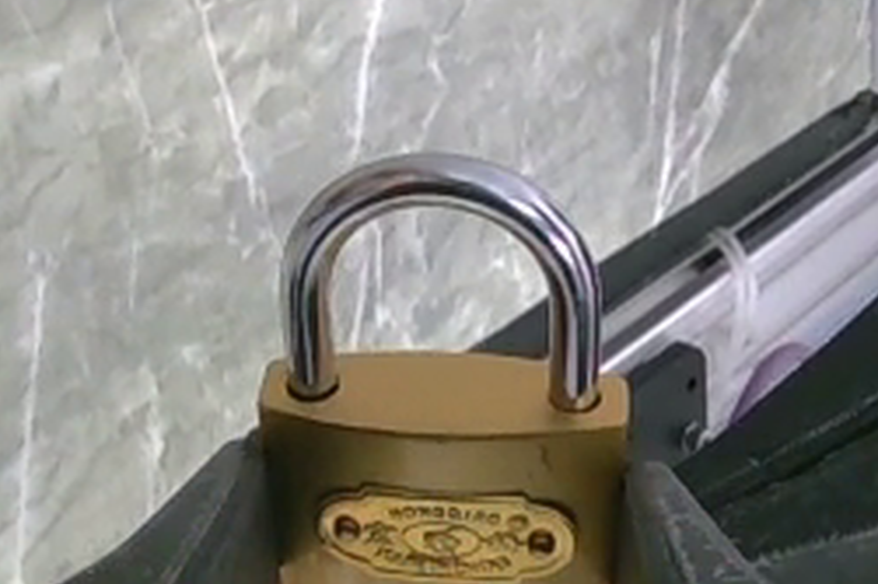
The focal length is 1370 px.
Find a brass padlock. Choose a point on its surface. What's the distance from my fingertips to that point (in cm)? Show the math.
Where the fingertips would meet: at (462, 486), depth ≈ 14.9 cm
Brass padlock: at (445, 487), depth ≈ 13.7 cm
Forward = object depth - fingertip depth = 13.7 - 14.9 = -1.2 cm
Right of the fingertips ≈ -0.1 cm
Down from the fingertips ≈ -0.1 cm
Distance = √(forward² + right² + down²) = √((-1.2)² + (-0.1)² + (-0.1)²) = 1.2 cm
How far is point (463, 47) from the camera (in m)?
0.387
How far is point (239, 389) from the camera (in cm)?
36.1
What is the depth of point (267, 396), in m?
0.136
